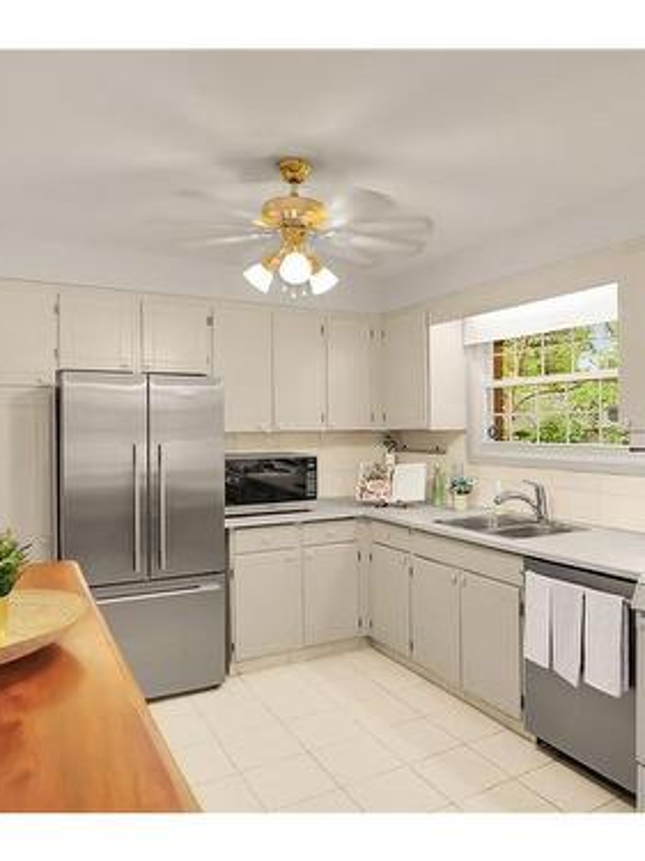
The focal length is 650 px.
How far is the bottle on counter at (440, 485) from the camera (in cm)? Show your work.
Edge pixels: (439, 464), (439, 507)
Real span ≈ 27.5 cm
Apparent span = 507 - 464 = 43 px
Depth = focal length * real span / apparent span = 650 * 27.5 / 43 = 415.7 cm
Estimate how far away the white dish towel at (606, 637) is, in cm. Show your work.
Edge pixels: (607, 593), (606, 694)
Real span ≈ 37.2 cm
Apparent span = sqrt((607 - 606)^2 + (694 - 593)^2) = 101 px
Depth = focal length * real span / apparent span = 650 * 37.2 / 101 = 239.4 cm
